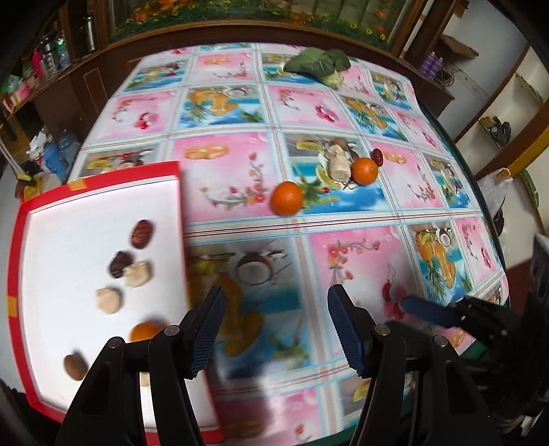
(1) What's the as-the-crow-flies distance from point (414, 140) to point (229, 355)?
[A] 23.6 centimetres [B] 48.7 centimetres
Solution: [B] 48.7 centimetres
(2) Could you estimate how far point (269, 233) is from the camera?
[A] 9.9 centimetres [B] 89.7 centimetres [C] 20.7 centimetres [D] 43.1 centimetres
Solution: [C] 20.7 centimetres
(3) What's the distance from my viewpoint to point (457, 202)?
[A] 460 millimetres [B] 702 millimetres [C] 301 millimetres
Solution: [C] 301 millimetres
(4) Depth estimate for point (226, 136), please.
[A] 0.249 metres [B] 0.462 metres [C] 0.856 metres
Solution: [A] 0.249 metres
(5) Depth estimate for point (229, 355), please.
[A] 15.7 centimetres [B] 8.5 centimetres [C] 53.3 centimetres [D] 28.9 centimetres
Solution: [A] 15.7 centimetres
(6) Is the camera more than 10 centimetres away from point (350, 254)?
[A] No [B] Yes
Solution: [B] Yes
